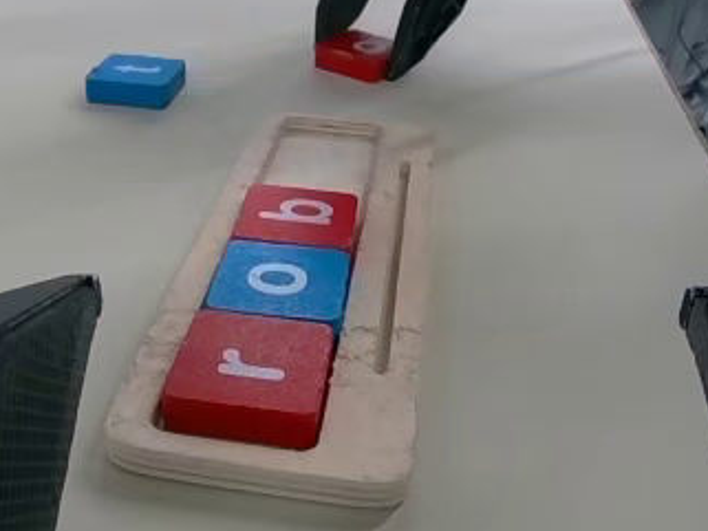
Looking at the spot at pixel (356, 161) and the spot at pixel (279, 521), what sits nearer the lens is the spot at pixel (279, 521).
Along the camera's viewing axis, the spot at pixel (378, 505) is one hundred fifty-three millimetres out.
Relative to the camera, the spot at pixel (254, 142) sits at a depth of two hundred seventy-seven millimetres.
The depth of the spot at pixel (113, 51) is three hundred fifty-six millimetres.
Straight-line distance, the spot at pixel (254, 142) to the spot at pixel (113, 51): one hundred fifteen millimetres.
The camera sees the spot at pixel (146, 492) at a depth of one hundred fifty-four millimetres.
